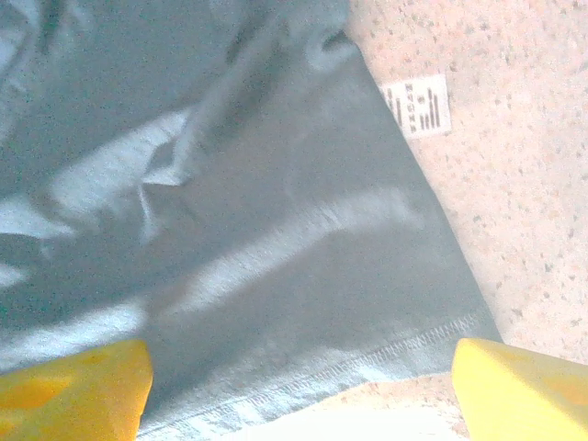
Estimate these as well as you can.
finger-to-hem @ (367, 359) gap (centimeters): 8.9
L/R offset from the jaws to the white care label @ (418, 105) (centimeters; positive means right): 5.7
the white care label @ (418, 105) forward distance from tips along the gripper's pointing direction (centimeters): 11.1
